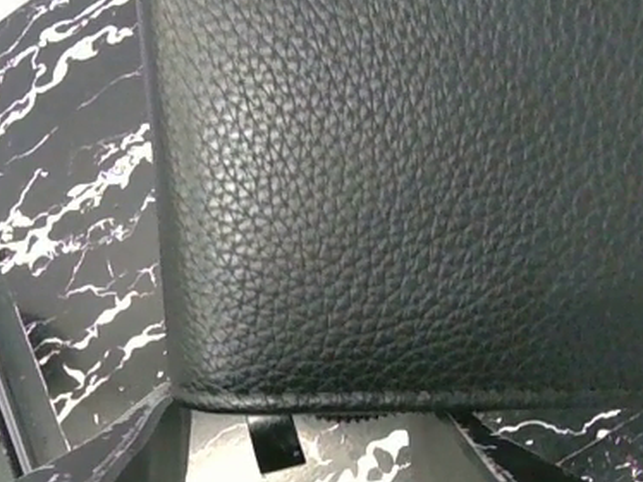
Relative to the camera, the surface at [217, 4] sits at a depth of 10.9 cm.
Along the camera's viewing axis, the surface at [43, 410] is 46.4 cm out.
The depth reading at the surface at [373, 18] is 10.5 cm.
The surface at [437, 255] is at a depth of 10.4 cm.
